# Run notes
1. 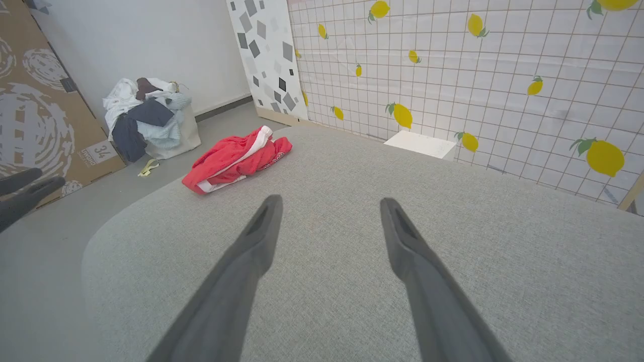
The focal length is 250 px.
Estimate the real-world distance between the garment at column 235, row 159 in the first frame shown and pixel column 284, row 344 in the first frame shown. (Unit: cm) Close to 28.0 cm.
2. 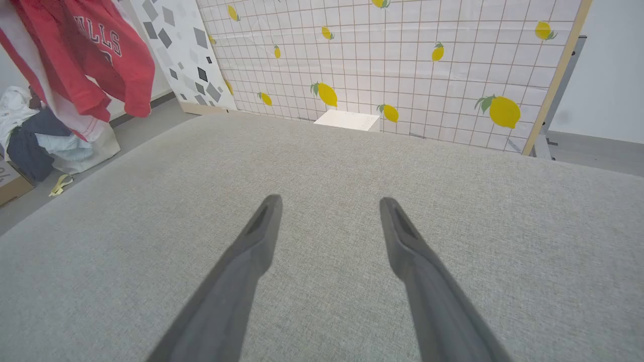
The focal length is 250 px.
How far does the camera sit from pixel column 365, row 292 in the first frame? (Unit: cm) Roughly 23.8 cm.
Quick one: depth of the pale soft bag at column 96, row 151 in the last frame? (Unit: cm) 126.1 cm or so.
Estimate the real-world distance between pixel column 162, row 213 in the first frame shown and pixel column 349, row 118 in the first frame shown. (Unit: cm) Straight line: 92.6 cm.
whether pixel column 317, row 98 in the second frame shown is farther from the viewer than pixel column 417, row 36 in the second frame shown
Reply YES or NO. YES
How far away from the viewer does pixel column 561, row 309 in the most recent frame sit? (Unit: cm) The camera is 16.6 cm from pixel column 561, row 309 in the most recent frame.
